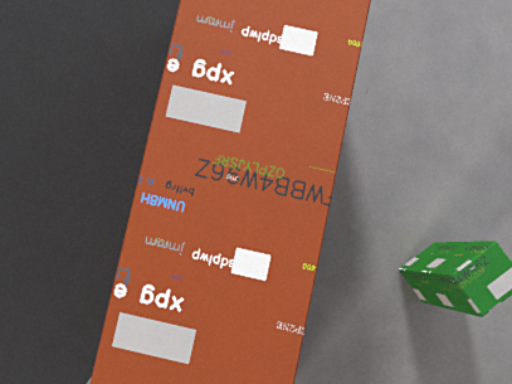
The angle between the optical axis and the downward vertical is 5 deg.
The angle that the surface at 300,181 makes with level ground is 0 deg.
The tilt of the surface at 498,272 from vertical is 90 deg.
